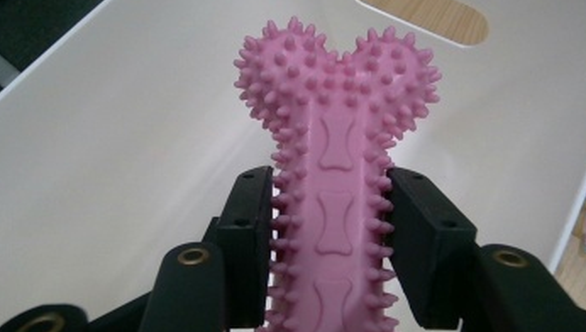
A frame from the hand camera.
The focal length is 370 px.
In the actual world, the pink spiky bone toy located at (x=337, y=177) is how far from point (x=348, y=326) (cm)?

3

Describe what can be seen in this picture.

A pink, spiky, bone-shaped toy is between the dark fingers of a gripper, above a white container with a handle hole.

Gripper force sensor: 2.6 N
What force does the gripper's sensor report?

2.6 N

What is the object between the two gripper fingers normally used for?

For a dog to chew

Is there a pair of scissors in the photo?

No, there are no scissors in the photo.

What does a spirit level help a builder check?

It helps check whether a surface is perfectly horizontal or vertical.

